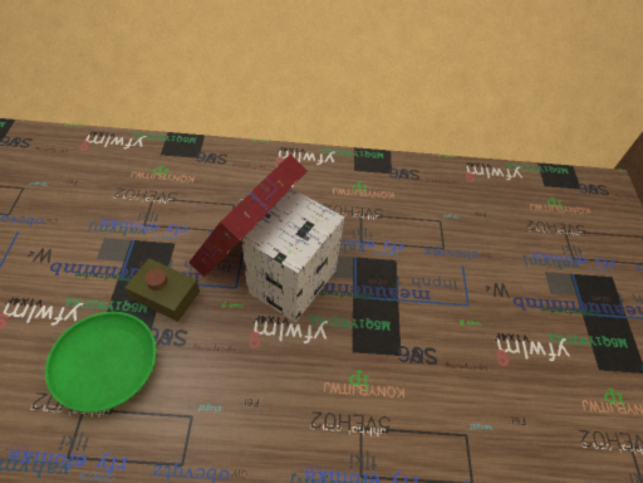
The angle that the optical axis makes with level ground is 54°.
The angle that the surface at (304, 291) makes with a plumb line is 0°.
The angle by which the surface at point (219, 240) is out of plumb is 0°.
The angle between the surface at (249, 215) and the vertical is 63°.
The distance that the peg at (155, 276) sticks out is 0.015 meters.
